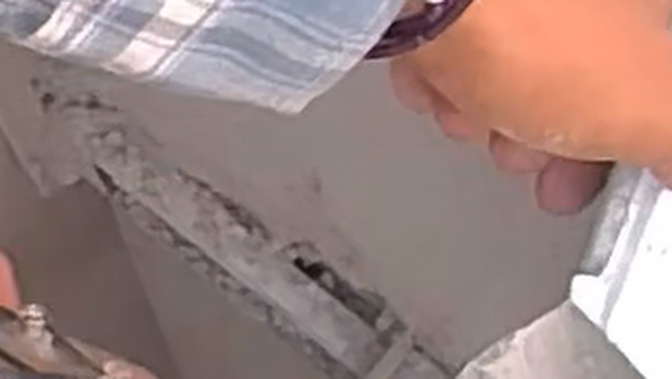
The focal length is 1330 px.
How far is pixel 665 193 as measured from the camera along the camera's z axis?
1.172ft

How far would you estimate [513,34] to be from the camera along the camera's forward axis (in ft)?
0.89

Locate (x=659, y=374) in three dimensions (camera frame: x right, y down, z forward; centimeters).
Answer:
(8.7, 5.0, 35.9)

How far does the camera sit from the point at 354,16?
0.25 metres

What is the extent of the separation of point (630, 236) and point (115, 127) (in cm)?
70.3

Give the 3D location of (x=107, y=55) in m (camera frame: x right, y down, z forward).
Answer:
(-0.043, -0.025, 0.251)

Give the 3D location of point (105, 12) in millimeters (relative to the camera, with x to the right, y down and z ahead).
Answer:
(-42, -32, 242)

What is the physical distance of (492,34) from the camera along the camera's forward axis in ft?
0.89

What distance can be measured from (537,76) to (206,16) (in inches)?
2.83

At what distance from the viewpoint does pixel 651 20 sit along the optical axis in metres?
0.30

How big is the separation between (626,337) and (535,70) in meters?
0.11

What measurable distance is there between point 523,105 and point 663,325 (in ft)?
0.34

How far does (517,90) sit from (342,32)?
4.5 centimetres

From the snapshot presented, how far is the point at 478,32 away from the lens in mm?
270

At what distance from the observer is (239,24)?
0.25 meters

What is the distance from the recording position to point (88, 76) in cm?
99.9

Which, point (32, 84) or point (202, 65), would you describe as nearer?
point (202, 65)

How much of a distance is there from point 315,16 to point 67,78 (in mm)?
773

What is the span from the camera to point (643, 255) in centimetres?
35.7
